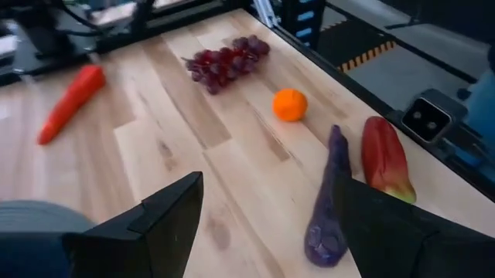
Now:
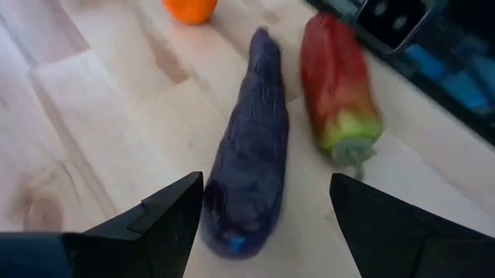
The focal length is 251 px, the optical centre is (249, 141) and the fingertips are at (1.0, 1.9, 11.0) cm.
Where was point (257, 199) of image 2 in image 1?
[338, 235]
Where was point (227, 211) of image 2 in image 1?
[324, 239]
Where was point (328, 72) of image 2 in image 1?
[379, 160]
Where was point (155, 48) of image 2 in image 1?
[267, 137]
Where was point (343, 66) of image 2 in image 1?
[389, 157]
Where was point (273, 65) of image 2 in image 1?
[344, 155]
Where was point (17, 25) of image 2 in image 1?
[193, 123]
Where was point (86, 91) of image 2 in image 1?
[233, 165]
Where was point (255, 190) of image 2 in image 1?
[337, 230]
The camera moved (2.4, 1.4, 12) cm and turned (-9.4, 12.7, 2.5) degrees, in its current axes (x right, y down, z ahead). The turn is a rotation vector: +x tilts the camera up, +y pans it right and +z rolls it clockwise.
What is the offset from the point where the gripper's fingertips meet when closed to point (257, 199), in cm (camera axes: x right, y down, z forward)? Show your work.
In image 1: (338, 235)
Lens distortion: small
With the camera's turn undone = (338, 235) rotated by (9.4, -12.7, -2.5) degrees = (279, 184)
Parallax in x = 279 - 257 = 22 px
Pixels from centre = 279 - 249 = 30 px
Depth = (focal length · move right - pixels from centre · move ahead) / parallax = (251 · 2.4 - 30 · 12) / 22 = (602.4 - 360) / 22 = 242.4 / 22 = 11.0 cm
Right of the camera = (x - centre x) · depth / focal length = (257 - 249) · 11.0 / 251 = 0.4 cm
Down from the camera = (y - centre y) · depth / focal length = (199 - 141) · 11.0 / 251 = 2.5 cm
Offset = (right, down, depth) - fingertips = (0.4, 2.5, 11.0) - (1.0, 1.9, 11.0) = (-0.6, 0.6, 0.0) cm
Would the fingertips close on that exact spot? yes
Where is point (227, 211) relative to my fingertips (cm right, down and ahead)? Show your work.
In image 1: (324, 239)
Lens distortion: small
With the camera's turn undone = (324, 239) rotated by (9.4, -12.7, -2.5) degrees = (267, 189)
Parallax in x = 267 - 227 = 40 px
Pixels from centre = 267 - 249 = 18 px
Depth = (focal length · move right - pixels from centre · move ahead) / parallax = (251 · 2.4 - 18 · 12) / 40 = (602.4 - 216) / 40 = 386.4 / 40 = 9.7 cm
Right of the camera = (x - centre x) · depth / focal length = (227 - 249) · 9.7 / 251 = -0.9 cm
Down from the camera = (y - centre y) · depth / focal length = (211 - 141) · 9.7 / 251 = 2.7 cm
Offset = (right, down, depth) - fingertips = (-0.9, 2.7, 9.7) - (1.0, 1.9, 11.0) = (-1.9, 0.8, -1.3) cm
Would the fingertips close on that exact spot? yes
